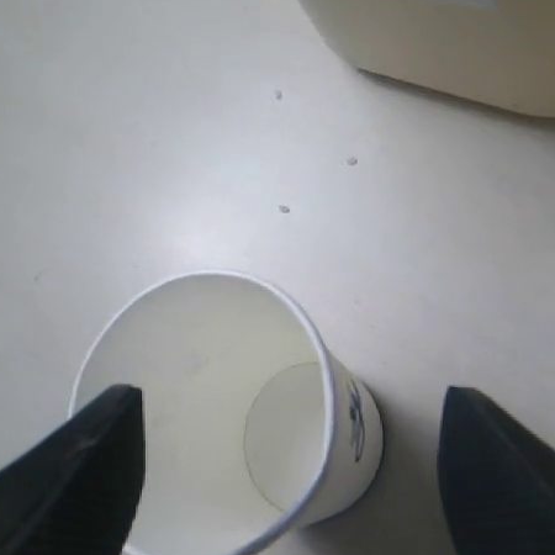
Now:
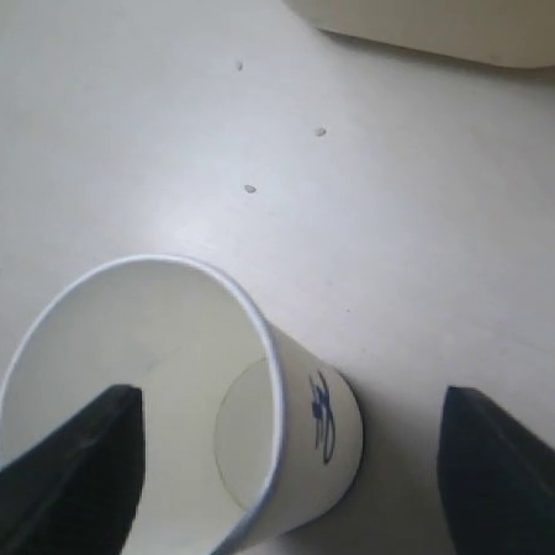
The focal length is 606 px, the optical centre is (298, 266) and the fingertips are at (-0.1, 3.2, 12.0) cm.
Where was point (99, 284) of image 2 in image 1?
[165, 294]
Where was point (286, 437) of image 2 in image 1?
[334, 435]
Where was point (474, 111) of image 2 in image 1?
[495, 152]
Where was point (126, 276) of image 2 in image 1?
[190, 289]
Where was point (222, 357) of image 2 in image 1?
[259, 363]
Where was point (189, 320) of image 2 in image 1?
[237, 328]
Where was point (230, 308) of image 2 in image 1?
[281, 320]
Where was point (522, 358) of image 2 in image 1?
[529, 377]
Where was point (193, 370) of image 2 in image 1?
[231, 374]
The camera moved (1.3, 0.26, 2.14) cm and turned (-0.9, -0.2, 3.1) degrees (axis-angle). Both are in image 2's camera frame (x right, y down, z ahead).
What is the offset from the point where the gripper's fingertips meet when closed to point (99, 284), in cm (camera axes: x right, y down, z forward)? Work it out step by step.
In image 1: (165, 294)
Lens distortion: small
With the camera's turn undone = (165, 294) rotated by (0.9, 0.2, -3.1) degrees = (169, 292)
Disparity in x = 169 - 99 = 70 px
Pixels from centre = 169 - 298 = -129 px
Depth = (focal length * move right - pixels from centre * move ahead) / disparity = (606 * 1.3 - (-129) * 2.14) / 70 = (787.8 - (-276.06)) / 70 = 1063.86 / 70 = 15.2 cm
Right of the camera = (x - centre x) * depth / focal length = (99 - 298) * 15.2 / 606 = -5.0 cm
Down from the camera = (y - centre y) * depth / focal length = (284 - 266) * 15.2 / 606 = 0.5 cm
Offset = (right, down, depth) - fingertips = (-5.0, 0.5, 15.2) - (-0.1, 3.2, 12.0) = (-4.9, -2.7, 3.2) cm
Between the fingers? no
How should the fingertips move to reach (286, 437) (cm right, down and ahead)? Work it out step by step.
In image 1: (334, 435)
Lens distortion: small
With the camera's turn undone = (334, 435) rotated by (0.9, 0.2, -3.1) degrees = (345, 423)
Disparity in x = 345 - 286 = 59 px
Pixels from centre = 345 - 298 = 47 px
Depth = (focal length * move right - pixels from centre * move ahead) / disparity = (606 * 1.3 - 47 * 2.14) / 59 = (787.8 - 100.58) / 59 = 687.22 / 59 = 11.6 cm
Right of the camera = (x - centre x) * depth / focal length = (286 - 298) * 11.6 / 606 = -0.2 cm
Down from the camera = (y - centre y) * depth / focal length = (437 - 266) * 11.6 / 606 = 3.3 cm
Offset = (right, down, depth) - fingertips = (-0.2, 3.3, 11.6) - (-0.1, 3.2, 12.0) = (-0.1, 0.1, -0.4) cm
Between the fingers? yes
